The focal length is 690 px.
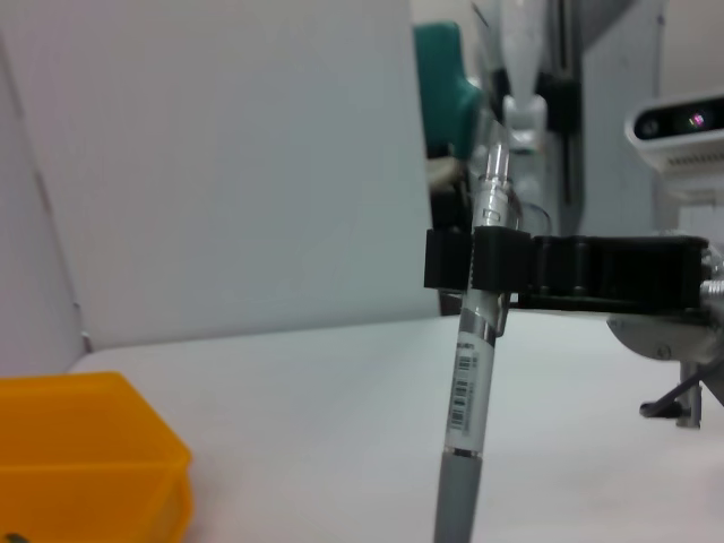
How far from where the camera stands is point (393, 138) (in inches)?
27.10

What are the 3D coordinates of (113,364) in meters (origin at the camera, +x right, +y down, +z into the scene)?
(-0.254, 0.096, 0.733)

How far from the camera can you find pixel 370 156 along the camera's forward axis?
69.5 centimetres

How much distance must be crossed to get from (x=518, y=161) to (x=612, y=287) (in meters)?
1.55

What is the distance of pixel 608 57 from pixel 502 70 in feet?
0.85

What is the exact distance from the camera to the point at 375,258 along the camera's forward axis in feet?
2.40

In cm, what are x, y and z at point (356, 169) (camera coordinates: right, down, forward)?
(0.3, -10.7, 69.9)

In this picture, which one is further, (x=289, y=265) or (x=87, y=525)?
(x=289, y=265)

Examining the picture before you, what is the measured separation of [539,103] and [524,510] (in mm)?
1399

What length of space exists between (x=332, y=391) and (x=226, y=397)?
0.322 ft

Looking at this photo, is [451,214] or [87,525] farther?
[451,214]

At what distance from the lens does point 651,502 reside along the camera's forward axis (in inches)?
17.09

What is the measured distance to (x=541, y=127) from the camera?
169.6cm

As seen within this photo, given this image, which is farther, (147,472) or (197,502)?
(197,502)

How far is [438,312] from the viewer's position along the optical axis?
753 millimetres

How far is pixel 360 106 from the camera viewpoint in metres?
0.68

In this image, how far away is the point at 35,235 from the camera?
0.70 meters
